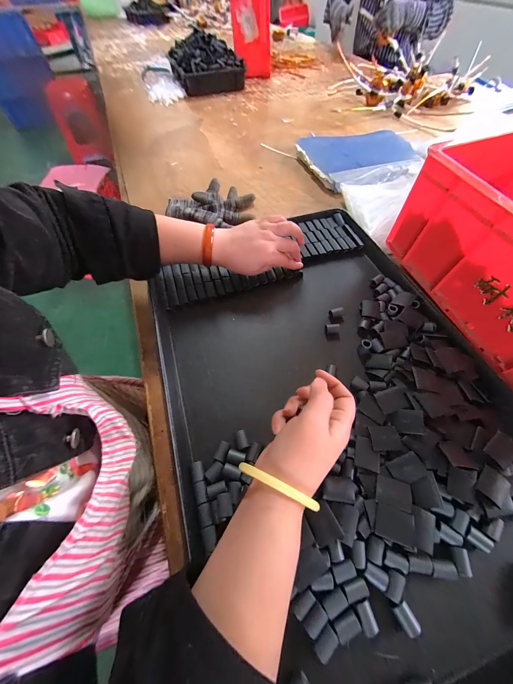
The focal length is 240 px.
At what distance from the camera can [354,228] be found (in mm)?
461

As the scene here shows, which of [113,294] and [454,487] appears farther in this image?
[113,294]

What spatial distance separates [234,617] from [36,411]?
0.20m

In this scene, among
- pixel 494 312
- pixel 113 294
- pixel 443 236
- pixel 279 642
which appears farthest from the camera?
pixel 113 294

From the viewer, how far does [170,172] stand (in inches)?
25.34

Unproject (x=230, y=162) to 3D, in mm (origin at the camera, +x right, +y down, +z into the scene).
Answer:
(-70, -484, 656)

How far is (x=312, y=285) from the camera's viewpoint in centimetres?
41.2

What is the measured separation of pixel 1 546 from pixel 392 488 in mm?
304

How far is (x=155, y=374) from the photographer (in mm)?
356

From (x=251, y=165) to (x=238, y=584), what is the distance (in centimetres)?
78.9

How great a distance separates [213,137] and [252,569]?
0.99m

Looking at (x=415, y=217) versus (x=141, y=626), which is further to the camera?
(x=415, y=217)

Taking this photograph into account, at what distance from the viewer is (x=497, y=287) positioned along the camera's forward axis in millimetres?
290

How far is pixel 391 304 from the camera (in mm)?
367

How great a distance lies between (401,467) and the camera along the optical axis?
25.0 centimetres

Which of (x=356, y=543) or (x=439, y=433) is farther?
(x=439, y=433)

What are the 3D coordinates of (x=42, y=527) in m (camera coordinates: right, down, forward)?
(-0.144, 0.125, 0.164)

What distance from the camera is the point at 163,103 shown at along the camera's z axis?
0.93 metres

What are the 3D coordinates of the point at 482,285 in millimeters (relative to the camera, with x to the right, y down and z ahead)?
(283, -70, 305)

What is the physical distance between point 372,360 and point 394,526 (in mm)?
181

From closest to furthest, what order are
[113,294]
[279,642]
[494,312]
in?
[279,642] → [494,312] → [113,294]

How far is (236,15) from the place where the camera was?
930mm

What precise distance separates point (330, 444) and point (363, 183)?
0.56 meters
